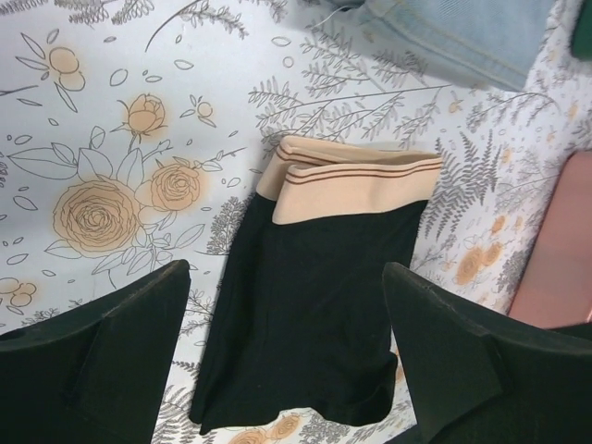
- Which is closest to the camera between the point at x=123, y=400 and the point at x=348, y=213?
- In the comparison between the point at x=123, y=400 and the point at x=348, y=213, the closer to the camera is the point at x=123, y=400.
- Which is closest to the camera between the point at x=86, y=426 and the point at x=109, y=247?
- In the comparison between the point at x=86, y=426 and the point at x=109, y=247, the closer to the camera is the point at x=86, y=426.
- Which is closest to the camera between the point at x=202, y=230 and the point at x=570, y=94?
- In the comparison between the point at x=202, y=230 and the point at x=570, y=94, the closer to the camera is the point at x=202, y=230.
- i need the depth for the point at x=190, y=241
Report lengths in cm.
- From where the picture was taken, the point at x=190, y=241 is about 21.2 cm away.
